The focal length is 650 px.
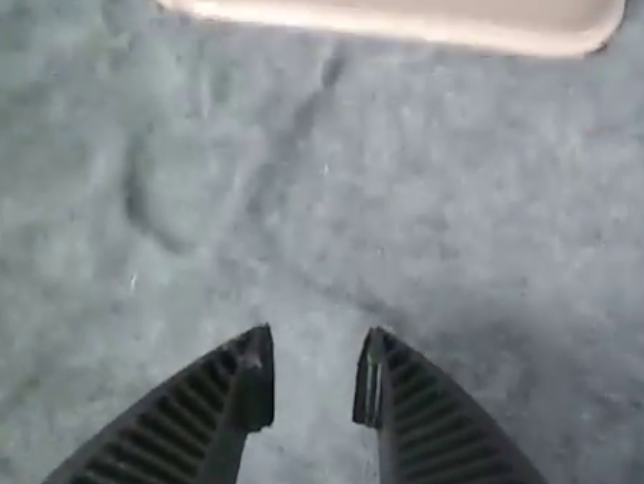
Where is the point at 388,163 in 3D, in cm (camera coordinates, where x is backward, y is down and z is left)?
(-18.1, -2.2, -1.9)

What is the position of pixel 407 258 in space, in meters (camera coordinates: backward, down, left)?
(-0.174, 0.004, -0.023)

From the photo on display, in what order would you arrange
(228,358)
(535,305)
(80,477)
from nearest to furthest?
(80,477) → (228,358) → (535,305)

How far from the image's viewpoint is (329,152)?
184 mm

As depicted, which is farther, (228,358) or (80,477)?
(228,358)

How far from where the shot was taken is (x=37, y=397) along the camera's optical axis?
0.177 m

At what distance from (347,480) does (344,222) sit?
0.066m

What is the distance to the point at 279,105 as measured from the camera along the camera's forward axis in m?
0.190

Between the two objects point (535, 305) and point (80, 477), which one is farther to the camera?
point (535, 305)

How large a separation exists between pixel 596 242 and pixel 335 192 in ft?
0.225

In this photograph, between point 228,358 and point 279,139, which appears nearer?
point 228,358

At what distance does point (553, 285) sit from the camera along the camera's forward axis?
0.549ft

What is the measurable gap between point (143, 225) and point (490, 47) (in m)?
0.111

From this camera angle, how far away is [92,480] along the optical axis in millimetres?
87

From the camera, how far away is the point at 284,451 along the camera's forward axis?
0.541ft

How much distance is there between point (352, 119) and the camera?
0.186 meters

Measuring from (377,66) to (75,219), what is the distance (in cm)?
9.9

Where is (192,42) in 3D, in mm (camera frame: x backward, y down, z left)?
(-198, -61, 40)

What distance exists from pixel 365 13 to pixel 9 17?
116mm

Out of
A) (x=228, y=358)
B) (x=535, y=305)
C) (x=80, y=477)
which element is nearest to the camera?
(x=80, y=477)

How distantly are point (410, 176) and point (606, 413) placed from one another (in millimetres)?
76

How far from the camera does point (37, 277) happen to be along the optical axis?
0.610ft

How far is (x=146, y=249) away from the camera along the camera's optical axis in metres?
0.184
